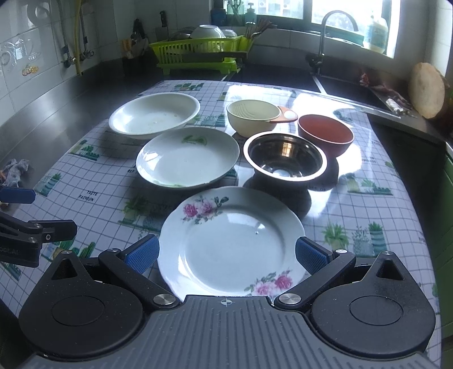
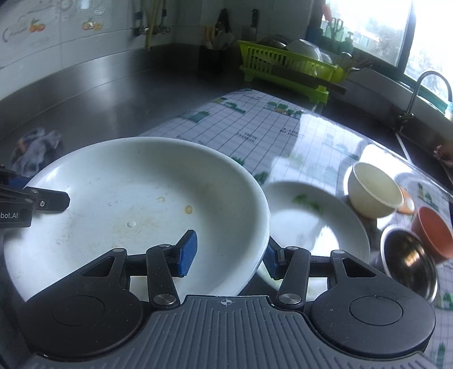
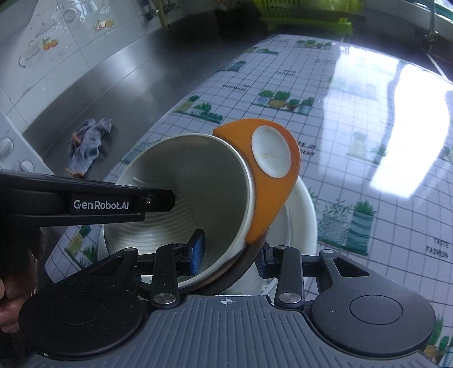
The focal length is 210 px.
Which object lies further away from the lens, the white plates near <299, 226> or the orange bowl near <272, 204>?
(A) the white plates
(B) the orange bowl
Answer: (A) the white plates
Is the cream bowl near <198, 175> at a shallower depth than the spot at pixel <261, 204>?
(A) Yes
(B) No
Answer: (B) No
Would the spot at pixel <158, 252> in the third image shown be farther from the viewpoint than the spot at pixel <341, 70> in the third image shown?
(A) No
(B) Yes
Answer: (A) No
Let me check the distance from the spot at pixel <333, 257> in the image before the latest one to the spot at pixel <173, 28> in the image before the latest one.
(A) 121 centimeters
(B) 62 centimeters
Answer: (A) 121 centimeters
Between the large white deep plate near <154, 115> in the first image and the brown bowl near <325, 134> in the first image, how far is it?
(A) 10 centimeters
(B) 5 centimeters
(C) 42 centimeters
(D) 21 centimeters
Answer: (C) 42 centimeters
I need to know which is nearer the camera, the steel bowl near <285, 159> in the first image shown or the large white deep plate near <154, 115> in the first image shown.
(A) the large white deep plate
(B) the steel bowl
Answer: (B) the steel bowl
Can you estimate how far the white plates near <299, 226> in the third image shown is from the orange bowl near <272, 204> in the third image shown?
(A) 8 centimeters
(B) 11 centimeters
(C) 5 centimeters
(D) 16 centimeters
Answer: (A) 8 centimeters
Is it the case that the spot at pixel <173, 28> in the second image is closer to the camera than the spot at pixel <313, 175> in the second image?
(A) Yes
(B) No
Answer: (B) No
